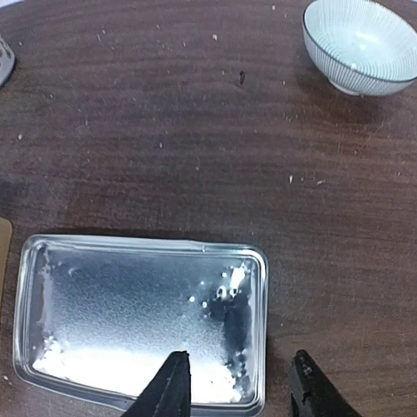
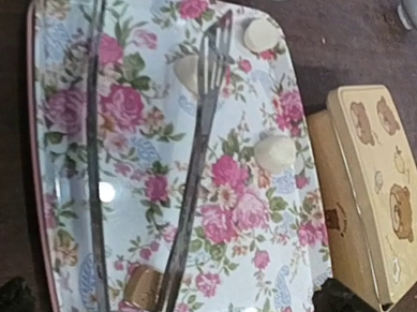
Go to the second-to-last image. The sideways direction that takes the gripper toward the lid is left.
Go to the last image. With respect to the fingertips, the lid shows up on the right side of the frame.
